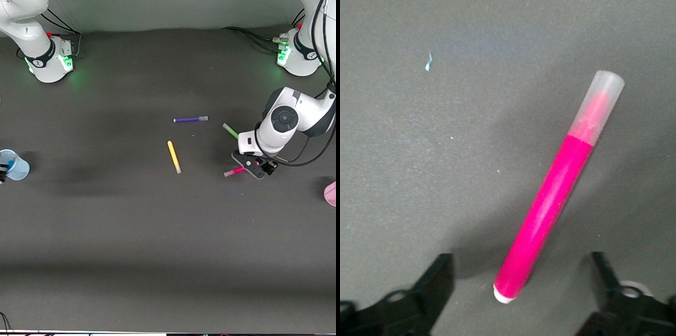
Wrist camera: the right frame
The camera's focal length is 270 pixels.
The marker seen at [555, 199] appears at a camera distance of fourteen centimetres.
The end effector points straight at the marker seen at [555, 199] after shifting two centimetres right and five centimetres up.
